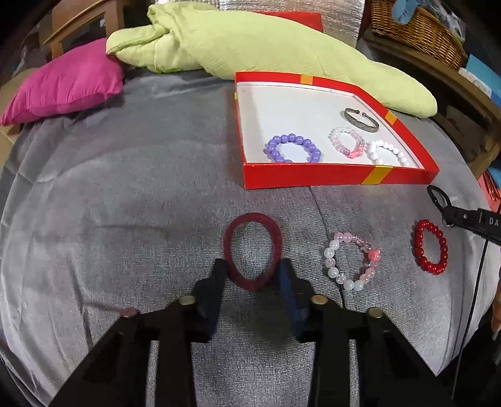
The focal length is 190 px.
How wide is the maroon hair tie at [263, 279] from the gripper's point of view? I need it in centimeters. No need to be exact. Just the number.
4
